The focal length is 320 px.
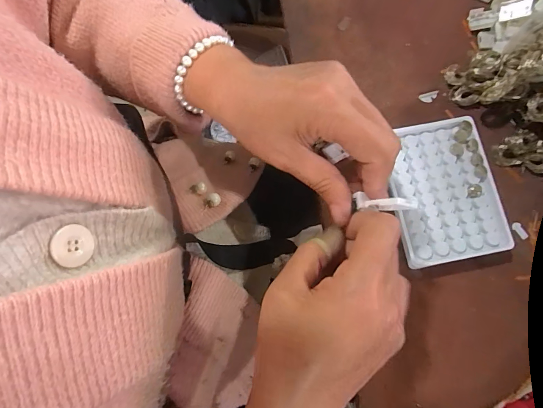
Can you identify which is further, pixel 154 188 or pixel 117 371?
pixel 154 188

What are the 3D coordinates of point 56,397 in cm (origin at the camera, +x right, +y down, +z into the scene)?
(-10.5, 9.4, 15.6)

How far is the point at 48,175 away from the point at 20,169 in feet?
0.04

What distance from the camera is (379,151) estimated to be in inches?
7.23

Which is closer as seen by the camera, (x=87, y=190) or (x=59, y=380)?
(x=59, y=380)

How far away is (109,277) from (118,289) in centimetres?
1.0

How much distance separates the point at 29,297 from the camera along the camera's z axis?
0.15 meters

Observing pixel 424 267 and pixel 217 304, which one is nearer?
pixel 424 267

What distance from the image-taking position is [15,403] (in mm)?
142

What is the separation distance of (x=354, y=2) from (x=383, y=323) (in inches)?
14.12

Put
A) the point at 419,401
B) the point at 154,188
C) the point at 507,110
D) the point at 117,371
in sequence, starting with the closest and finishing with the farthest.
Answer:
the point at 117,371
the point at 154,188
the point at 419,401
the point at 507,110

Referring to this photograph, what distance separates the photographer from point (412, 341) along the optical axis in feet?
1.00

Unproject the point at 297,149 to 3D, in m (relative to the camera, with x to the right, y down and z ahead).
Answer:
(0.017, -0.035, 0.204)

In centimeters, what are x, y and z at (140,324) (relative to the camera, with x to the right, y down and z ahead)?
(-8.2, 7.5, 19.9)

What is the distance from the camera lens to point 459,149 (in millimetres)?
308

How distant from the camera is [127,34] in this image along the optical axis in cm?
23.7

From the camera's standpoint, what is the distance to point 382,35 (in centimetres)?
36.2

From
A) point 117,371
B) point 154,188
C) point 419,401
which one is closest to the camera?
point 117,371

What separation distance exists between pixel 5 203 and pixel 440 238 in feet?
1.05

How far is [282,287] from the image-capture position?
19.4 cm

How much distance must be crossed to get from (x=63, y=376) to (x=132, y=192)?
0.11 meters

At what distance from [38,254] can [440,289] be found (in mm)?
328

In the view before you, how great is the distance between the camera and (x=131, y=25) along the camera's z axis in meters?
0.24
